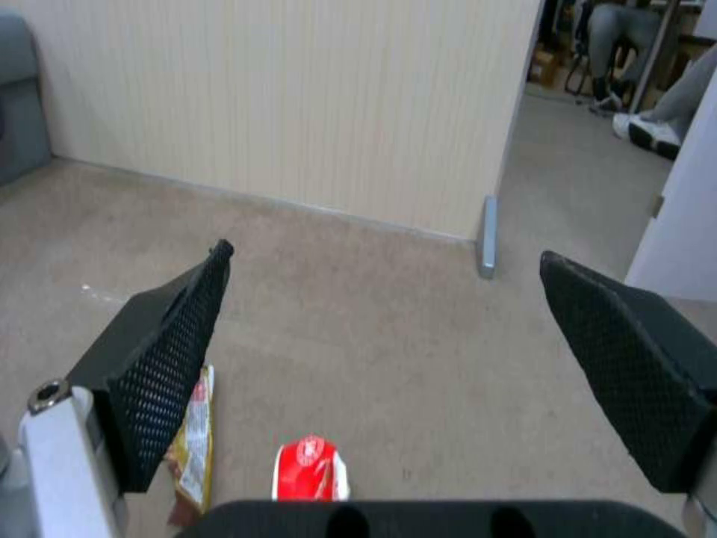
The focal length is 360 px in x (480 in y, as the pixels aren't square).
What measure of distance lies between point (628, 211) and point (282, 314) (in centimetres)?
136.4

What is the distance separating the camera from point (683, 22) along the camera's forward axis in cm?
253.6

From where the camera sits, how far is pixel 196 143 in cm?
99.1

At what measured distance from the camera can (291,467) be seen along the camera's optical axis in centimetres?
46.2

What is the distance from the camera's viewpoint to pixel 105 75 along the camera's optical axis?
36.96 inches

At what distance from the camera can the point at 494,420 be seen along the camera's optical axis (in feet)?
1.956

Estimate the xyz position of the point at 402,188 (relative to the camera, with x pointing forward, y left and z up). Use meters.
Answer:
(0.985, -0.114, 0.163)

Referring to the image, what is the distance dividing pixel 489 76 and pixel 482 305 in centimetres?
40.9

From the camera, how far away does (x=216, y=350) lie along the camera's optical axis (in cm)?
63.0

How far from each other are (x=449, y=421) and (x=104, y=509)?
0.578 m

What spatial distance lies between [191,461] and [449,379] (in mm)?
418

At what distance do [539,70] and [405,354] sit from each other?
3740 mm

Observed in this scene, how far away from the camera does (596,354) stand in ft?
0.314

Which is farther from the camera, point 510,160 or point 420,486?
point 510,160

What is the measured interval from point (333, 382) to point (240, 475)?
0.185 m

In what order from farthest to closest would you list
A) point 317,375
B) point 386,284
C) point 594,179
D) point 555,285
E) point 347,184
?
point 594,179 > point 347,184 > point 386,284 > point 317,375 > point 555,285

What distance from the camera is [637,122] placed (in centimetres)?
213.6

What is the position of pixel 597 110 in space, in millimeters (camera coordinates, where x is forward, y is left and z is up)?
(2803, -1834, 921)

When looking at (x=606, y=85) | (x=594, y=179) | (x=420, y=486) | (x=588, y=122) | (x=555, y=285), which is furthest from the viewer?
(x=606, y=85)

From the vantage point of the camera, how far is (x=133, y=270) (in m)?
0.748

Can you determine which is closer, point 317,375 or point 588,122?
point 317,375

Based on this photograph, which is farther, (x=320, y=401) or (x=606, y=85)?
(x=606, y=85)

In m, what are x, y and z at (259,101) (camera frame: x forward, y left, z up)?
(0.936, 0.260, 0.323)
